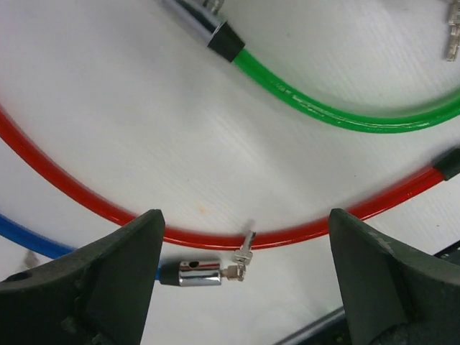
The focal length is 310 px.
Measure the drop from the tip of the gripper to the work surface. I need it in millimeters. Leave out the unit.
118
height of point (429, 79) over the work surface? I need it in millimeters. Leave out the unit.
0
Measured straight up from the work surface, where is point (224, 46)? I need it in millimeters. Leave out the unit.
19
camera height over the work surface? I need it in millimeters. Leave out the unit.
241
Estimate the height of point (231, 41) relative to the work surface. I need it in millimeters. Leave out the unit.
18
